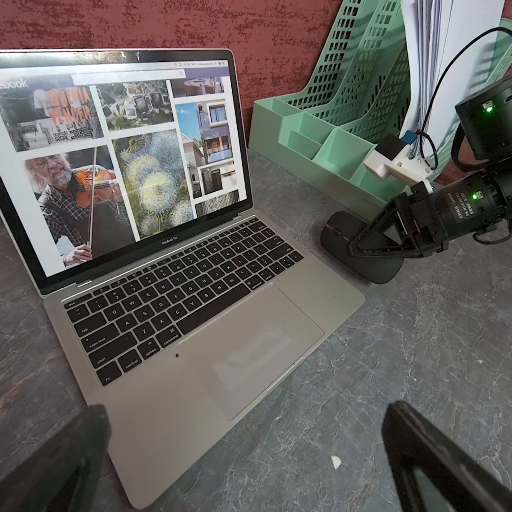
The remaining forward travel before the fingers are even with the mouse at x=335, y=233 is 0.310 meters.
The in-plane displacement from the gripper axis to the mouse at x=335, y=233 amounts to 0.125 meters to the right and 0.070 meters down.
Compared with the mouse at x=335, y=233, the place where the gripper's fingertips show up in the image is lower.
